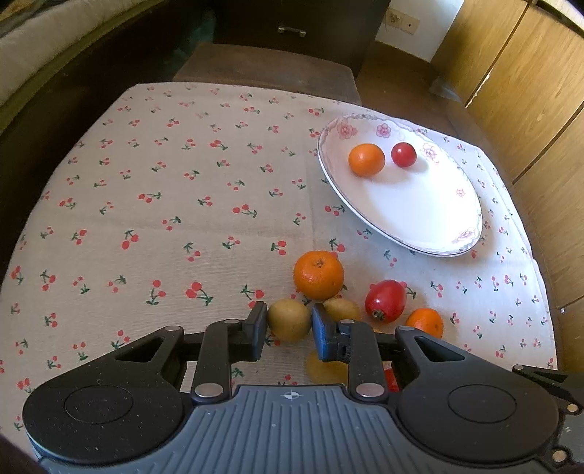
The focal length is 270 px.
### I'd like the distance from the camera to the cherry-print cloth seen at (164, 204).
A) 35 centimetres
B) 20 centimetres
B

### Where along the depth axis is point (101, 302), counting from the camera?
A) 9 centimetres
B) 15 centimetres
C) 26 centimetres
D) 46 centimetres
B

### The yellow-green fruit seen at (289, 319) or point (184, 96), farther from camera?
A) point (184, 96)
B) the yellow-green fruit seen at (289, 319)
A

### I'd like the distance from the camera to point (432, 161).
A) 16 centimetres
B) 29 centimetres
B

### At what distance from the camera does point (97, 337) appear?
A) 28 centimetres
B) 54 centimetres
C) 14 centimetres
C

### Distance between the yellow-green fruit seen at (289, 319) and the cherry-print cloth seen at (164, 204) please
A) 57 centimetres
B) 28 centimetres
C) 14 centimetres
C

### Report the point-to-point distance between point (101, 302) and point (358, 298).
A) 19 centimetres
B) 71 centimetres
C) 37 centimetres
A

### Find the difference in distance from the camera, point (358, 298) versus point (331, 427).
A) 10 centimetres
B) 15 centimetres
B

